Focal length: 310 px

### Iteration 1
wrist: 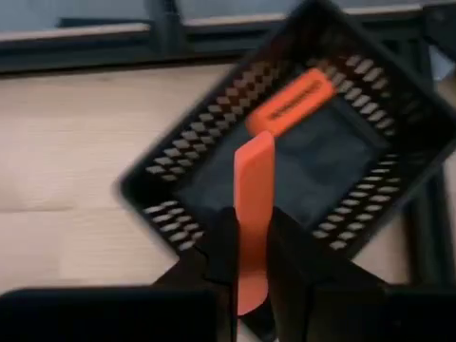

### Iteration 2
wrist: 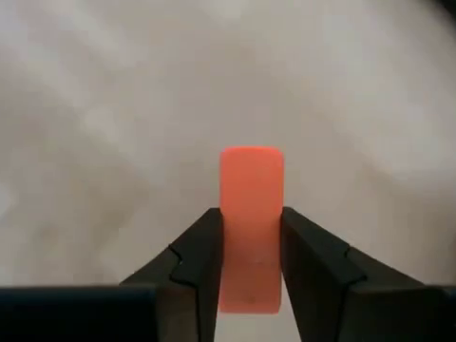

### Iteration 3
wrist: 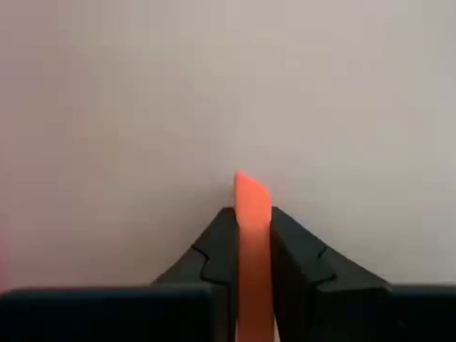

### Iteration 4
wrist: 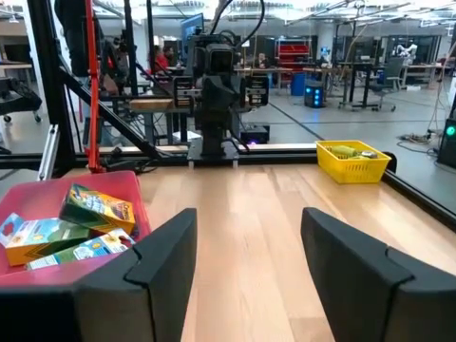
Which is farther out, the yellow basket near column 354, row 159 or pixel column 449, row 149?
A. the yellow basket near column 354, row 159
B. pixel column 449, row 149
B
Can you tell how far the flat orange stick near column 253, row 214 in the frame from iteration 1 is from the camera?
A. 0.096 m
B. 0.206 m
A
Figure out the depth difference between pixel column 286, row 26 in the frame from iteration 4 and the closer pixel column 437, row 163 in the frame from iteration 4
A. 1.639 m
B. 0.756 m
A
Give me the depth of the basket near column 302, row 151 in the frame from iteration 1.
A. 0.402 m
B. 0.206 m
B
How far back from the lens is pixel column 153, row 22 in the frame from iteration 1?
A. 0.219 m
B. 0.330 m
A
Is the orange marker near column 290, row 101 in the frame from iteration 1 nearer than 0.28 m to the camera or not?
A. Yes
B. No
A
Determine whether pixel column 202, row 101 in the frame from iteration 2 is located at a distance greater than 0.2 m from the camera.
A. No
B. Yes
A
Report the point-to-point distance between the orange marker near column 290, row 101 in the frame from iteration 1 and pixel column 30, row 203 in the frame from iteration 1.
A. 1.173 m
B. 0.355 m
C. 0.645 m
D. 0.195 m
D
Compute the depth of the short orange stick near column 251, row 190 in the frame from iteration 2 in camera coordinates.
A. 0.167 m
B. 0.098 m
B
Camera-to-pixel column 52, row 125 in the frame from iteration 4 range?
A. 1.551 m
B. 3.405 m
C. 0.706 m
C
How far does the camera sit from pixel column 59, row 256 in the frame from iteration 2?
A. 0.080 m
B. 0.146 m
B
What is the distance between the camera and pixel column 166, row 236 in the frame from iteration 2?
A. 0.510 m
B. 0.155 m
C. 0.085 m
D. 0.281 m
B
